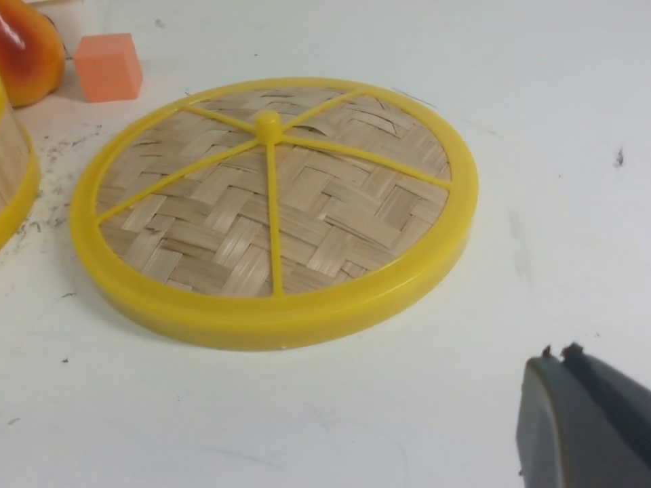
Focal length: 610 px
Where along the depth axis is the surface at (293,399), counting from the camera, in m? 0.259
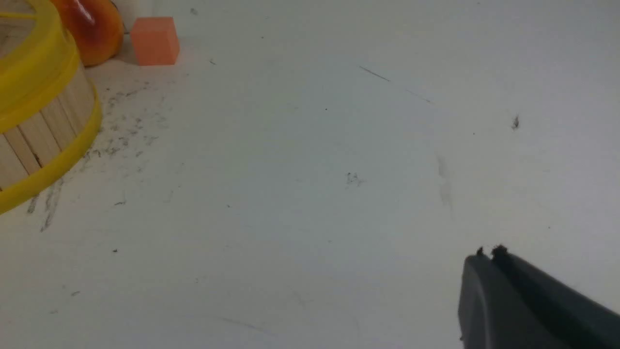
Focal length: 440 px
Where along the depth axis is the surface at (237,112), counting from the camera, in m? 0.389
